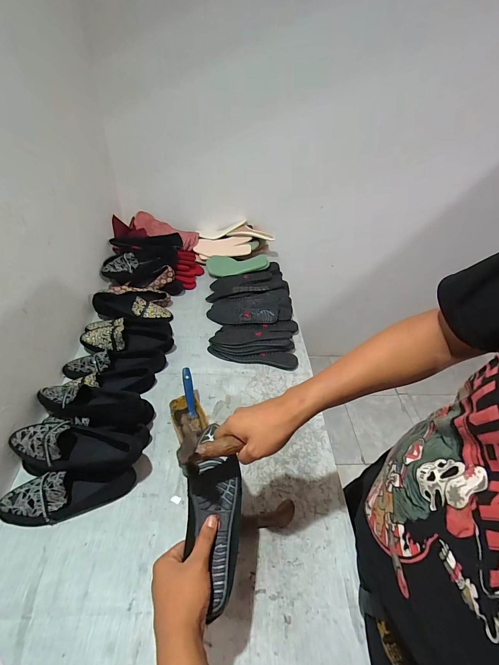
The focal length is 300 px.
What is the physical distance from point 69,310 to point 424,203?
5.252 feet

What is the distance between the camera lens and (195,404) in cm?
72.4

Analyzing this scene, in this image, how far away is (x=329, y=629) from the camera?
48.7cm

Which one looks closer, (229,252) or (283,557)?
(283,557)

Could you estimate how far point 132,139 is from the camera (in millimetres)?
1043

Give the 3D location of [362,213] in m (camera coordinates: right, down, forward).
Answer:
(0.558, -0.588, 1.479)

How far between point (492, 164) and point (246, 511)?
1755mm

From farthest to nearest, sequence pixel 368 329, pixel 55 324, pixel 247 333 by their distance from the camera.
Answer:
pixel 368 329 → pixel 247 333 → pixel 55 324

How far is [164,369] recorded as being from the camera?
858 millimetres

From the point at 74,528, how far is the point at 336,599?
48.7 centimetres

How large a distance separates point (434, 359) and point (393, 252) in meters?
1.464

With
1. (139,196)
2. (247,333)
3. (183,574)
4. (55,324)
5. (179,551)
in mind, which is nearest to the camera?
(183,574)

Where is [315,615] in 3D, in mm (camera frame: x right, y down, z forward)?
(109, 469, 498)

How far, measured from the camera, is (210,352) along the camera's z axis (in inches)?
36.21

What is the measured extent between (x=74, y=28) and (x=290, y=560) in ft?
4.246

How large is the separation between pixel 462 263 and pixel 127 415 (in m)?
1.950

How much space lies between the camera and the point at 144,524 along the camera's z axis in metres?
0.580

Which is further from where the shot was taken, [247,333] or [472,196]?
[472,196]

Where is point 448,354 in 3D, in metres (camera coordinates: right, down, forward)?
(0.266, 0.030, 0.401)

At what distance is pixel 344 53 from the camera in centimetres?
67.2

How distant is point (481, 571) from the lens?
0.197 meters

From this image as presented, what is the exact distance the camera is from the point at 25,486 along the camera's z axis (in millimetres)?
586

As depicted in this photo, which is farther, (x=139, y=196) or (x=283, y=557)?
(x=139, y=196)
